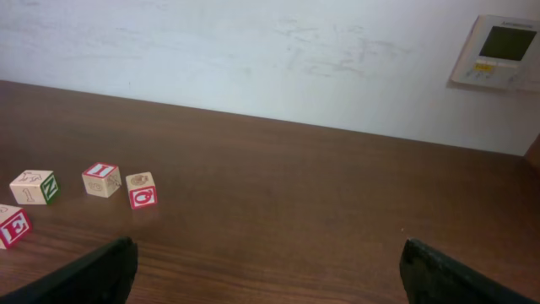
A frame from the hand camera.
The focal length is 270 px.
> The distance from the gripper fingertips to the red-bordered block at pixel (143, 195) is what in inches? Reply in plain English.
Close to 11 inches.
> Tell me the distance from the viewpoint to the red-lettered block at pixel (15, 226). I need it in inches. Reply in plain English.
Somewhere near 11 inches.
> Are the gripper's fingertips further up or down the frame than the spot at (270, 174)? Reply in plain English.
In the frame, the gripper's fingertips appear further down.
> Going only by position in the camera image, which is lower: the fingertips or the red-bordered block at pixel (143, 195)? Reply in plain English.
In the camera image, the fingertips appear lower than the red-bordered block at pixel (143, 195).
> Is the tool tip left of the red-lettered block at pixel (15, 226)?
no
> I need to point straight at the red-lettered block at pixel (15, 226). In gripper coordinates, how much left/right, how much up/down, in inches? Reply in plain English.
Move the gripper 10 inches left and 4 inches down.
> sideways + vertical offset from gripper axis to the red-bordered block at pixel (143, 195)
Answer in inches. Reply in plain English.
Aligning the claw with the red-bordered block at pixel (143, 195) in gripper coordinates takes 6 inches left and 5 inches down.
